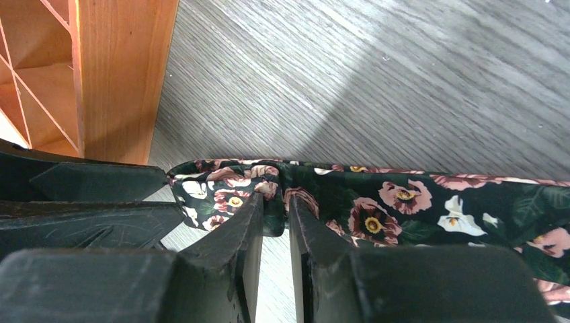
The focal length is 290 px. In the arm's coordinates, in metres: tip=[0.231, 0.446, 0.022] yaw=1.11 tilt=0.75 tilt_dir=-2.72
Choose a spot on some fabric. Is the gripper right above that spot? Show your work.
Fabric: at (386, 208)
Spot straight below the gripper: (275, 200)
Offset right in the image ≈ 0.056 m
Offset up in the image ≈ 0.016 m, ignoring height (the point only appears below the landing spot because of the viewpoint)
Image right, in the arm's axes = (cos(yaw), sin(yaw)) = (cos(1.11), sin(1.11)) = (0.445, 0.896)
Image up, in the arm's axes = (-sin(yaw), cos(yaw)) = (-0.896, 0.445)
Move = offset right × image right + offset up × image up = 0.056 × (0.445, 0.896) + 0.016 × (-0.896, 0.445) = (0.011, 0.057) m
Target = tip + move = (0.231, 0.446) + (0.011, 0.057) = (0.242, 0.503) m
Distance to move = √(0.011² + 0.057²) = 0.058 m
Lined up (within 0.02 m)? 0.058 ≥ 0.02, so no
